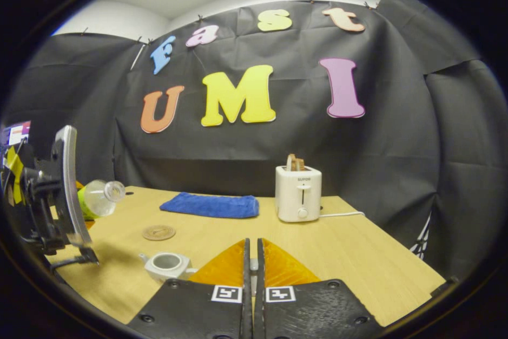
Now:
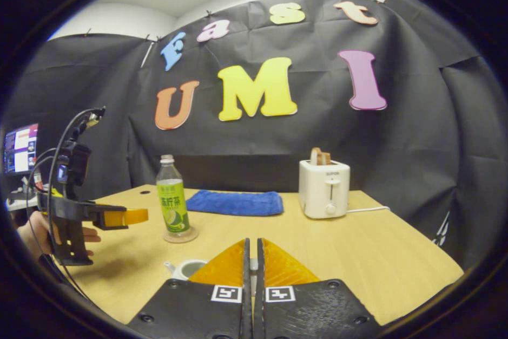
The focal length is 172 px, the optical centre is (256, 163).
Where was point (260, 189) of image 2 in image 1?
[238, 193]
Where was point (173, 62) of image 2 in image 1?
[162, 65]
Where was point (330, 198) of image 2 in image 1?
[302, 202]
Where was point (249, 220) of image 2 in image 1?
[225, 222]
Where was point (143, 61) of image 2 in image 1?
[133, 63]
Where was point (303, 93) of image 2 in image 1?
[282, 101]
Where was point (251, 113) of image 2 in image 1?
[232, 120]
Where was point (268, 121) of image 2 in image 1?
[248, 127]
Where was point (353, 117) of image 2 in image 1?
[330, 124]
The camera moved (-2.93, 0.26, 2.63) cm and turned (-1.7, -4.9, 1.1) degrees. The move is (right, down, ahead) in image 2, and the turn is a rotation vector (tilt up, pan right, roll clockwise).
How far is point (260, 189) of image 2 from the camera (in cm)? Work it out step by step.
Match in image 1: (238, 193)
Lens distortion: small
Without the rotation = (238, 193) rotated by (1.7, 4.9, -1.1) degrees = (253, 188)
Shift in x = 253 − 260 = -7 px, too small to triangulate
Estimated depth ≈ 73.8 cm
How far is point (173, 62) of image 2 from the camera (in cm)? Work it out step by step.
Match in image 1: (162, 65)
Lens distortion: too large to triangulate
Estimated depth ≈ 87.2 cm
